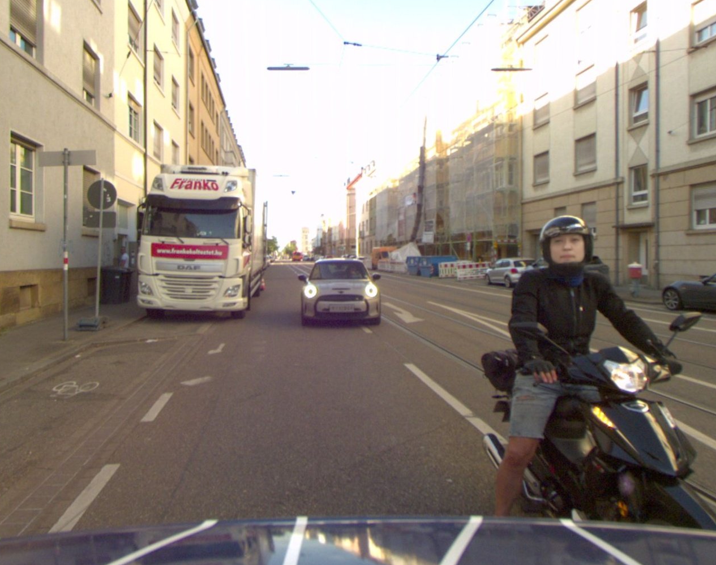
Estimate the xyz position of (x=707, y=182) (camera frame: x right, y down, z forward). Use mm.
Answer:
(11833, -3486, 19115)

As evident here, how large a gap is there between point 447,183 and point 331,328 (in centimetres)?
3357

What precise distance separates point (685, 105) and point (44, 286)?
21.9 meters

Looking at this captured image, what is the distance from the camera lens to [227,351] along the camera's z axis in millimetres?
8736

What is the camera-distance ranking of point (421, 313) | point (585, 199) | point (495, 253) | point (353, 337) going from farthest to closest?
point (495, 253), point (585, 199), point (421, 313), point (353, 337)

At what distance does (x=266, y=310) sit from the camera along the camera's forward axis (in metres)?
15.2

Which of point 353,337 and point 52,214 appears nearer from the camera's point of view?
point 353,337

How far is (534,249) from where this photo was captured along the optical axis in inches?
1267

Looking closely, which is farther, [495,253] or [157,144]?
[495,253]

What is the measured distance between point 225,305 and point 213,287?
50 centimetres

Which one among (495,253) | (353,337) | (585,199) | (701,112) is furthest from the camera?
(495,253)

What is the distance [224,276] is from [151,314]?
2255mm

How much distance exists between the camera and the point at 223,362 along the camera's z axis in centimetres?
790

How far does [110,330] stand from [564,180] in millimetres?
24510

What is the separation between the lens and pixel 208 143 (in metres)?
36.2

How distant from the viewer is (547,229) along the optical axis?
2965cm

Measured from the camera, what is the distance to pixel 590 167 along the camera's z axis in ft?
85.4

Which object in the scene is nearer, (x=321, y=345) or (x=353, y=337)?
(x=321, y=345)

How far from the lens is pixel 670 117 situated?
2063 centimetres

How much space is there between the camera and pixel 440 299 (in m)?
19.1

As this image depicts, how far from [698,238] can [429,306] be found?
1047 cm

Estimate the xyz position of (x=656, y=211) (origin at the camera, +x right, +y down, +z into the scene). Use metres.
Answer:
(11.44, -2.81, 21.53)

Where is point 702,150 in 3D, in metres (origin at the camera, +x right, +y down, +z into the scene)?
(11.79, -4.66, 19.29)
